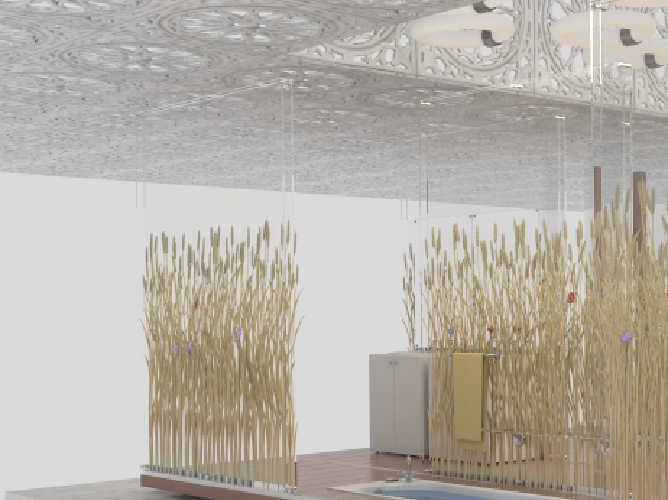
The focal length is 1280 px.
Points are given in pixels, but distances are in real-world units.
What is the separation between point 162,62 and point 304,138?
3.70 m

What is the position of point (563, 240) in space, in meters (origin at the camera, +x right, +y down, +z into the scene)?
(1.42, -0.06, 7.89)

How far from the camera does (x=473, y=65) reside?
31.3 feet

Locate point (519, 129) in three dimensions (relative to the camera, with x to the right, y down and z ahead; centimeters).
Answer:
(119, -77, 821)

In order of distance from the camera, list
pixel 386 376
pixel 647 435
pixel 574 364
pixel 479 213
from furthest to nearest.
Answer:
1. pixel 386 376
2. pixel 479 213
3. pixel 574 364
4. pixel 647 435

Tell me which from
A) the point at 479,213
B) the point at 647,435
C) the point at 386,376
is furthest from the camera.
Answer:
the point at 386,376

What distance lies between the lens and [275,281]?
8.11 meters

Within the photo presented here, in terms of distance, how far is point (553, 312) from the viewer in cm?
794

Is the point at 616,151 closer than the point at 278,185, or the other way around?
the point at 616,151

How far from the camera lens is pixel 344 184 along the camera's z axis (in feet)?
54.1

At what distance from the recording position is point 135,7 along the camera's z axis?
7087 mm

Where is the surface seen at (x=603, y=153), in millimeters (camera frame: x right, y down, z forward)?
(1282, -457, 6064)

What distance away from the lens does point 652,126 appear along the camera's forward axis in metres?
5.84

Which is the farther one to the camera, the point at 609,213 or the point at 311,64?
the point at 311,64

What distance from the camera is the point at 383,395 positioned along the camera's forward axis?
1023cm

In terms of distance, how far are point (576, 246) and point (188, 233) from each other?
2726 millimetres

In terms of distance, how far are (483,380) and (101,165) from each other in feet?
23.6

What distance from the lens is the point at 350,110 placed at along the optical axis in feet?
34.8

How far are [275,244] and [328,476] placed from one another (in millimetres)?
1795

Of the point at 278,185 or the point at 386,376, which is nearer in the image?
the point at 278,185

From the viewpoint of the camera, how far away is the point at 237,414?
842cm

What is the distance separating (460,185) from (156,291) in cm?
232

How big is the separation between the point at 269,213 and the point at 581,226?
196cm
